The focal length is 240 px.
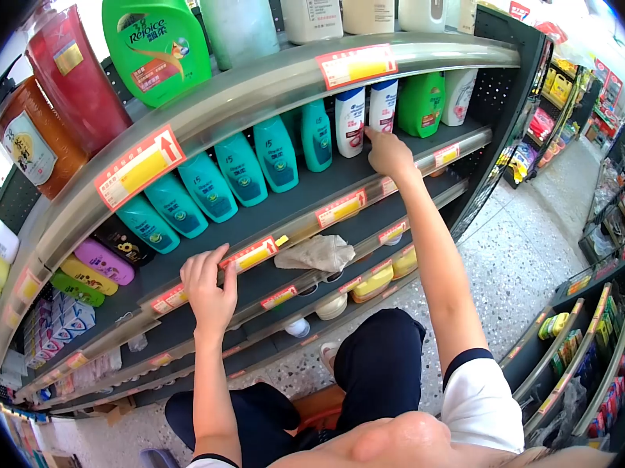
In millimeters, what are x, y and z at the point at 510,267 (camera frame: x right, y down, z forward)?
(1398, 230, 1255)

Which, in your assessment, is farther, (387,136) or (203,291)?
(387,136)

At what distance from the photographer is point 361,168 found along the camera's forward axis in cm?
46.7

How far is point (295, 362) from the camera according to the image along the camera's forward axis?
116.4 cm

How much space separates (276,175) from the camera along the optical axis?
0.385m

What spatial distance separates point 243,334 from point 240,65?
0.826 m

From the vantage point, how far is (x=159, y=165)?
0.582ft

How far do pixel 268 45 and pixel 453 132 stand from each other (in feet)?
1.621

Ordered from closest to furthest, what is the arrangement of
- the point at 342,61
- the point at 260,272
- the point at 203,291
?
1. the point at 342,61
2. the point at 203,291
3. the point at 260,272

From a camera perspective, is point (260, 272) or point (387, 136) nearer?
point (387, 136)

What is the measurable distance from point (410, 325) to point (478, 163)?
555mm

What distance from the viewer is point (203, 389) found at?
296 millimetres

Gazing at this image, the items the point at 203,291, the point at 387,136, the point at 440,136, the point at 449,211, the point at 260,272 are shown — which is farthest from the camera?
the point at 449,211

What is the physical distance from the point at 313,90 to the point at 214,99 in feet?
0.301

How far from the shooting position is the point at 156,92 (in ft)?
0.628

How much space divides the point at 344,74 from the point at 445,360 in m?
0.363

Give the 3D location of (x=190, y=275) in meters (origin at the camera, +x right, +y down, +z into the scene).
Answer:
(-0.175, 0.059, 0.307)

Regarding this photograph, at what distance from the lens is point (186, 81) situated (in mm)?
201

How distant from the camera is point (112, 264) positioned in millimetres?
335

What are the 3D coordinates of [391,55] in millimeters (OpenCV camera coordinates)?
(86, -200, 202)

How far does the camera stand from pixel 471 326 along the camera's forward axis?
24.4cm

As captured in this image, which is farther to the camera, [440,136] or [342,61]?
[440,136]

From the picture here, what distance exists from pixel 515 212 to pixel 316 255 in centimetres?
190.6
